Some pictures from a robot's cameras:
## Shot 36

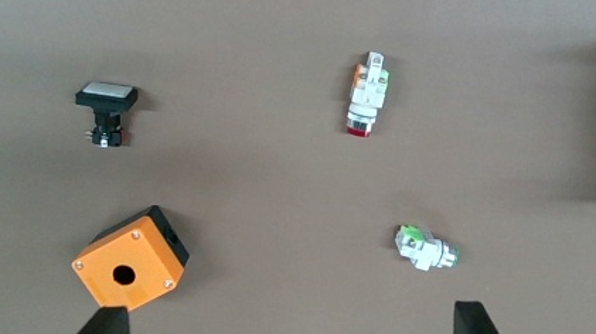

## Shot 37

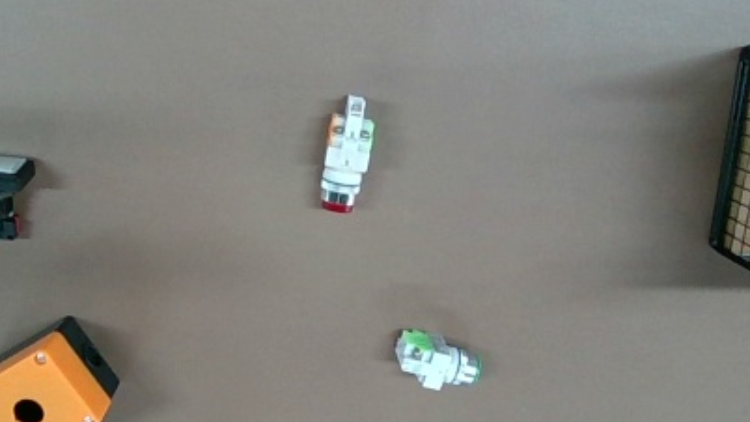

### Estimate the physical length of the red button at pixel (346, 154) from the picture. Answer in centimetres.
8.4 cm.

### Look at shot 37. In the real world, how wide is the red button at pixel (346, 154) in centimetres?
3.1 cm.

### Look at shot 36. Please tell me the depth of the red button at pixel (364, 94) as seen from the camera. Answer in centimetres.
52.6 cm.

